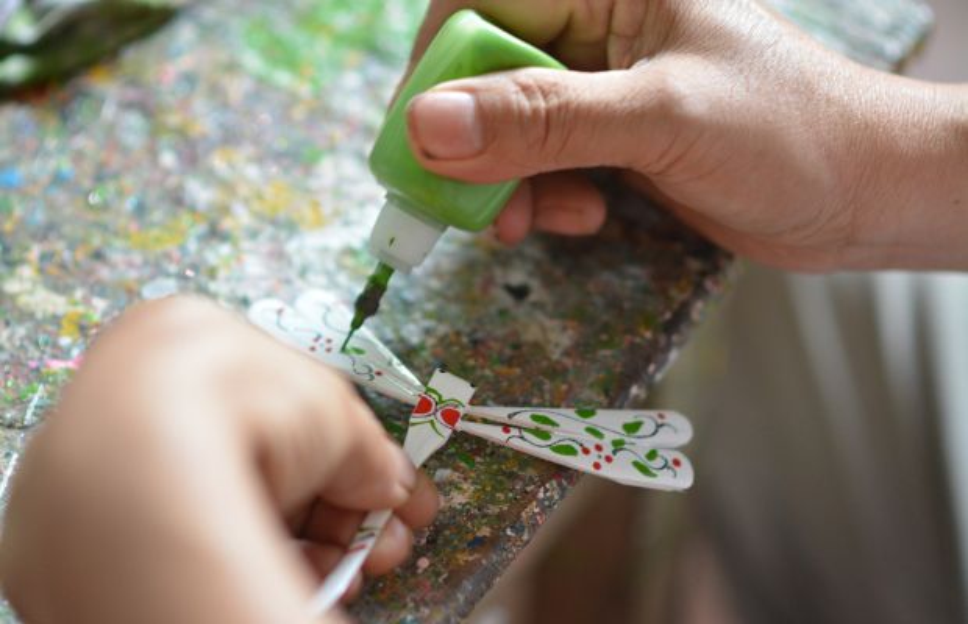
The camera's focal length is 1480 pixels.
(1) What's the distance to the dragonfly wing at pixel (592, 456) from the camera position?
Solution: around 34.3cm
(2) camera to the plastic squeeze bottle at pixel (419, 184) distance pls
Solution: around 34.5cm
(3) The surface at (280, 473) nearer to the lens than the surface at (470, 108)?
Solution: yep
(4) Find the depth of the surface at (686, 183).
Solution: around 37.2cm
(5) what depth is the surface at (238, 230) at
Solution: around 39.7cm
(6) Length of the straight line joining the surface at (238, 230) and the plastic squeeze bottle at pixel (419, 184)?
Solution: around 7.3cm
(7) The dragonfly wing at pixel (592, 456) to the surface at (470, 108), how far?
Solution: around 8.5cm
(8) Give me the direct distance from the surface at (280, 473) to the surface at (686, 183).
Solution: around 14.1cm
